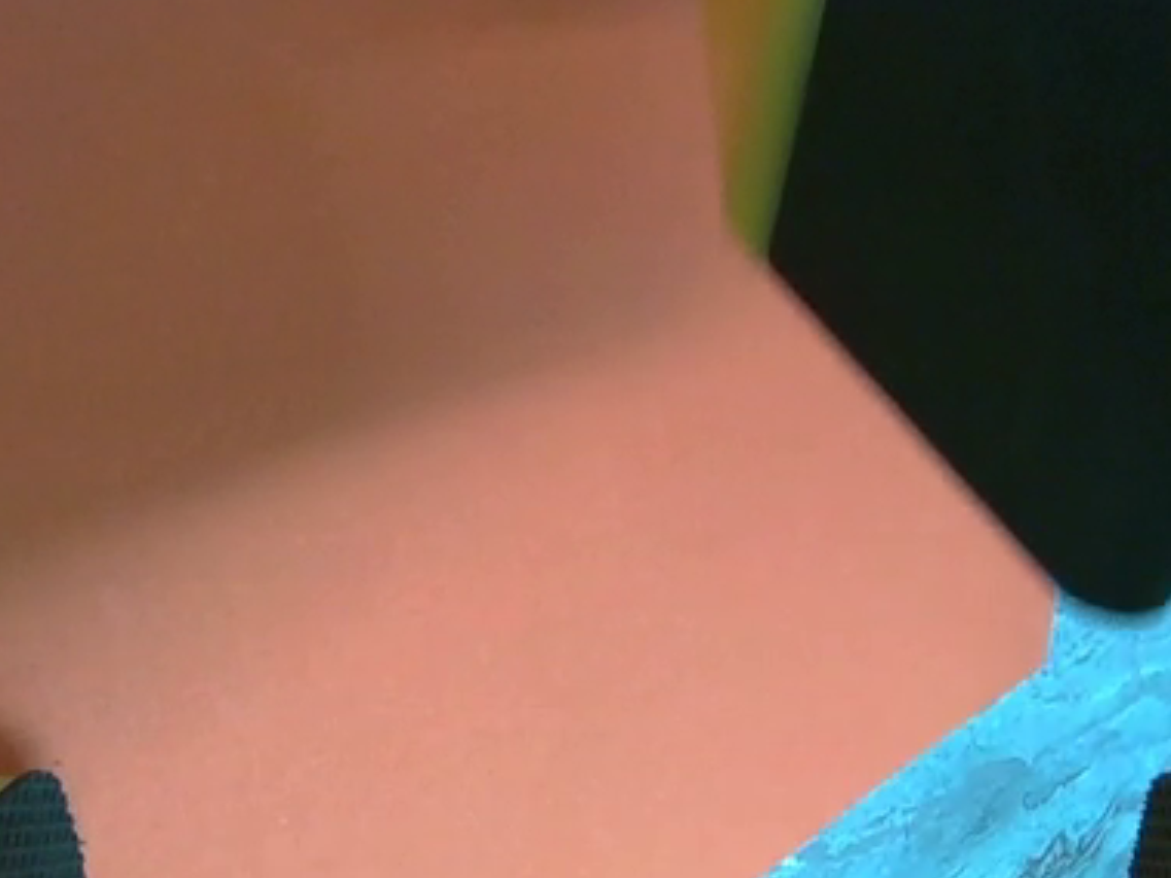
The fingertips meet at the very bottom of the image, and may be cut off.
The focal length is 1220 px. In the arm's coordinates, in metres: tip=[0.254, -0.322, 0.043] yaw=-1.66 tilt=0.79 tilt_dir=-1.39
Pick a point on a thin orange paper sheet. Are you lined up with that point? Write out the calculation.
Thin orange paper sheet: at (190, 353)
Going straight down, the gripper lands at: (376, 697)
Offset right in the picture ~ -0.015 m
Offset up in the picture ~ 0.037 m
Picture right, in the arm's axes = (cos(yaw), sin(yaw)) = (cos(-1.66), sin(-1.66)) = (-0.089, -0.996)
Picture up, in the arm's axes = (-sin(yaw), cos(yaw)) = (0.996, -0.089)
Move = offset right * picture right + offset up * picture up = -0.015 * (-0.089, -0.996) + 0.037 * (0.996, -0.089) = (0.038, 0.012) m
Goal = tip + move = (0.254, -0.322) + (0.038, 0.012) = (0.292, -0.310) m
Length of the move = sqrt(0.038**2 + 0.012**2) = 0.040 m
Lined up (within 0.02 m)? 0.040 >= 0.02, so no
